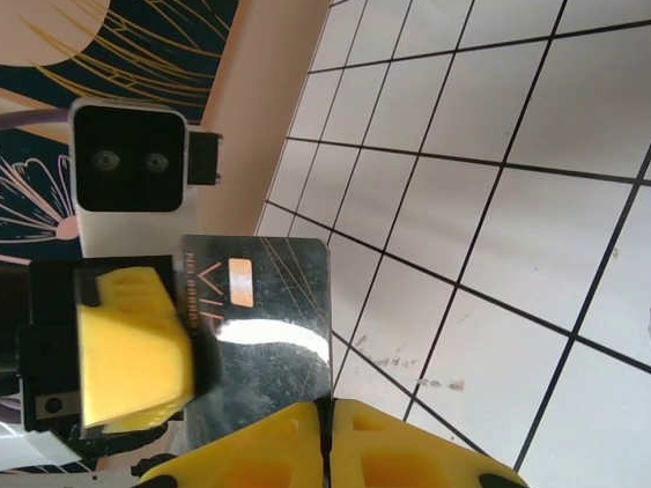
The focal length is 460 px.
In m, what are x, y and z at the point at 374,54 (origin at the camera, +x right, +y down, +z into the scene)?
(0.057, -0.223, 0.547)

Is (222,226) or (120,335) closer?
(120,335)

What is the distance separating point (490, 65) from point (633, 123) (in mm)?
141

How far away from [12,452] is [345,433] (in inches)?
12.08

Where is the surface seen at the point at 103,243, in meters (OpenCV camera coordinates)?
(-0.088, 0.000, 0.179)

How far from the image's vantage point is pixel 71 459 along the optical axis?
0.284 meters

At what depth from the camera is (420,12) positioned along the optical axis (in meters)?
0.492

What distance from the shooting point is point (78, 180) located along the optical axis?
0.552 ft

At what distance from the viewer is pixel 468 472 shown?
0.206ft

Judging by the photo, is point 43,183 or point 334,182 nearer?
point 334,182

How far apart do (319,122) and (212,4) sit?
0.249 meters

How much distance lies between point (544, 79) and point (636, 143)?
0.094m

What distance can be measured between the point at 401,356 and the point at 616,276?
7.21 inches

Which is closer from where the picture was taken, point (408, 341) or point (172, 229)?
point (172, 229)

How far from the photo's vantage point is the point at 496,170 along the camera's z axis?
36.2cm

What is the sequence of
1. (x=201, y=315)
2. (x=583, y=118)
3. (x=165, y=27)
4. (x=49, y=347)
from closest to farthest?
(x=201, y=315), (x=49, y=347), (x=583, y=118), (x=165, y=27)

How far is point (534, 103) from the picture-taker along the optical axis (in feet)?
1.141

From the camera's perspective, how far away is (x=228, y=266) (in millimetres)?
110

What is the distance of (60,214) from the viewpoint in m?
0.638

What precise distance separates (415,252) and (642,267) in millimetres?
182

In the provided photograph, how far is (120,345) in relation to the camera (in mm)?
120

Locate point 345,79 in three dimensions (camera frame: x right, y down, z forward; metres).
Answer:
(0.025, -0.211, 0.592)

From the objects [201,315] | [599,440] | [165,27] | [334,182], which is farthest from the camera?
[165,27]
